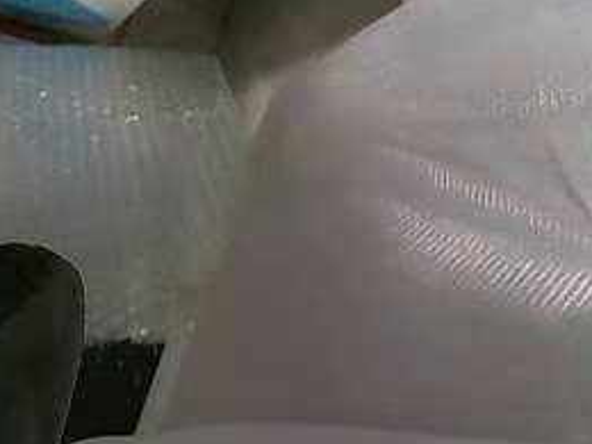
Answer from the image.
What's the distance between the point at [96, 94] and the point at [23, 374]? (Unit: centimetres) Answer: Approximately 54.2 centimetres.
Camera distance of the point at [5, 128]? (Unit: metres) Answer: Its depth is about 0.567 metres.
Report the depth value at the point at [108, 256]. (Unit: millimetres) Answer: It's about 558 millimetres away.
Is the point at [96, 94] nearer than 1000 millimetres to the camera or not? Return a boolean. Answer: true
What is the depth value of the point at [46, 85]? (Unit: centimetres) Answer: Its depth is about 59.0 centimetres.
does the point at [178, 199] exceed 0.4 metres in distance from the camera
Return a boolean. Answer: true
